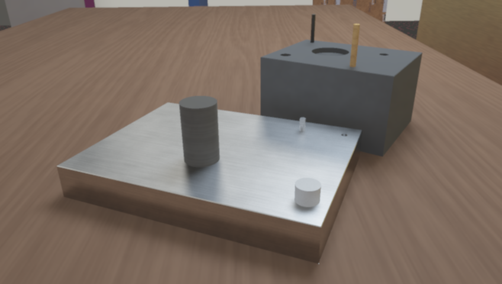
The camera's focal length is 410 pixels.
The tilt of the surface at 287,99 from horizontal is 90 degrees.
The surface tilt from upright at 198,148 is 0 degrees.
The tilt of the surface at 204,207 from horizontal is 90 degrees.
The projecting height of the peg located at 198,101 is 4.7cm.
